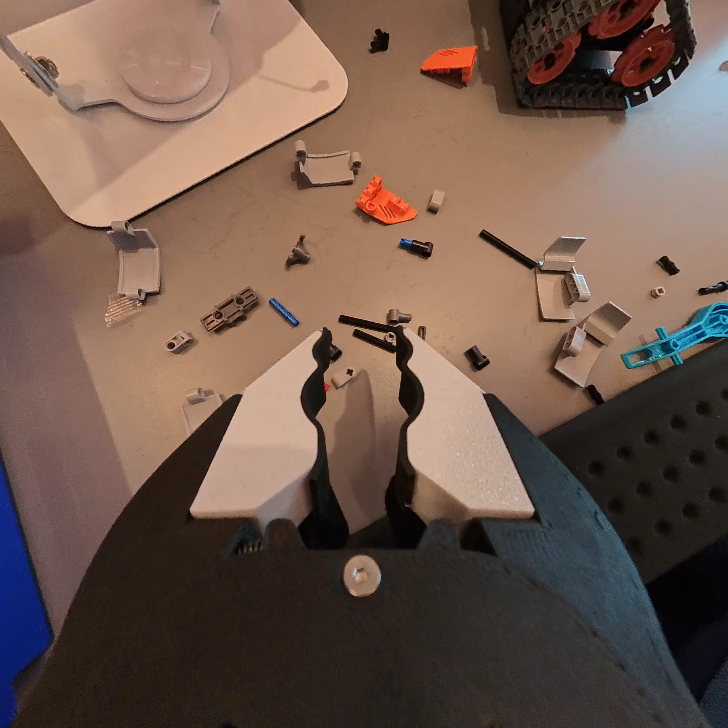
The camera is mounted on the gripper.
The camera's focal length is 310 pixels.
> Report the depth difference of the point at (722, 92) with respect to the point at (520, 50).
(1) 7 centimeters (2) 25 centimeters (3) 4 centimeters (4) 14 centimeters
(3) 4 centimeters
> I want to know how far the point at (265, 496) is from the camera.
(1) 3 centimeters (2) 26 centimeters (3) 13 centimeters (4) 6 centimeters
(4) 6 centimeters
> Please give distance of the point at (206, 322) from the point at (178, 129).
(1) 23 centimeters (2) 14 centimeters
(2) 14 centimeters
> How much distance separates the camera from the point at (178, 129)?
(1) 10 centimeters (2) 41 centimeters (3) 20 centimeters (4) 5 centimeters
(3) 20 centimeters
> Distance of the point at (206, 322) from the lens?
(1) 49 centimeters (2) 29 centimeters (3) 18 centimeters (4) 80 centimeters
(3) 18 centimeters
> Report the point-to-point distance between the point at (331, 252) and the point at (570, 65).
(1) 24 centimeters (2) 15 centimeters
(1) 24 centimeters
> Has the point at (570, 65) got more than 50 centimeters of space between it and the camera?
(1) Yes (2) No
(2) No
